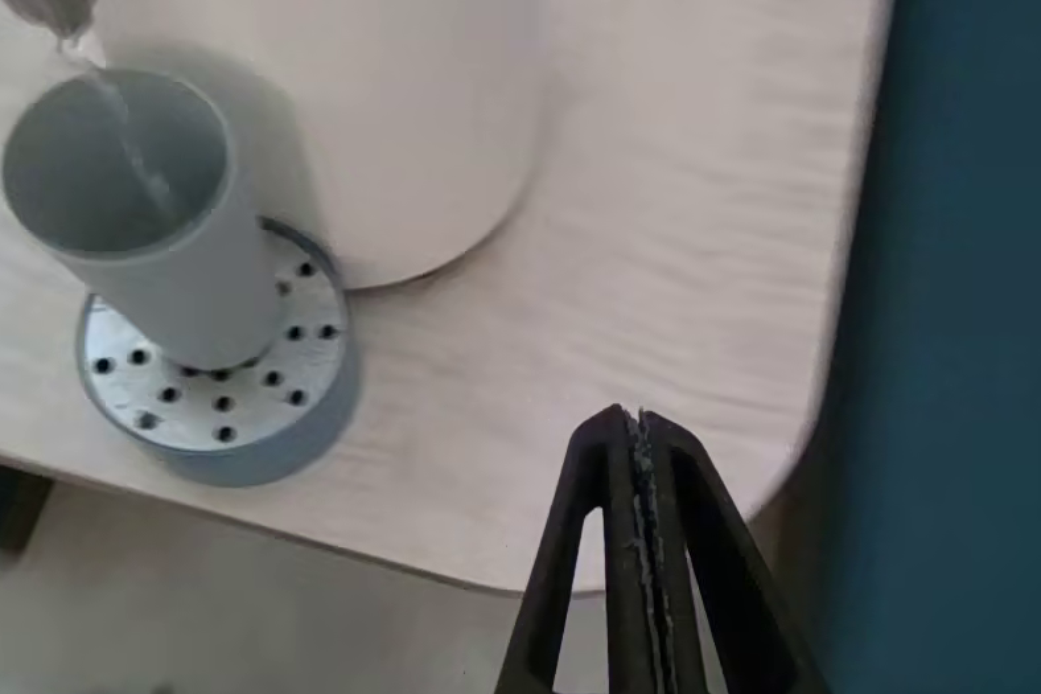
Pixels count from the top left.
Measured side to side, is the cup at <159, 167> larger than 5 cm? -> yes
Which object, the round perforated drip tray or the cup at <159, 167>, has more distance to the camera? -> the round perforated drip tray
How far is the round perforated drip tray at <241, 422> away from the cup at <159, 167>? In centimetres, please. -> around 10.7 cm
How long is the cup at <159, 167> from one end to the other? In centimetres, please. -> around 11.1 cm
